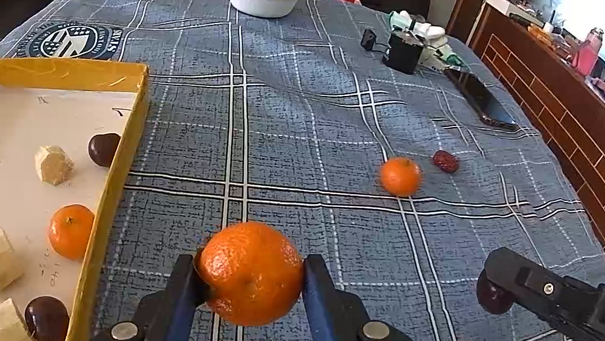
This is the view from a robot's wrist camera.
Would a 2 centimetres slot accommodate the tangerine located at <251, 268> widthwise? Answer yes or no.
No

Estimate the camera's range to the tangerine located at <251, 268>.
10.6 centimetres

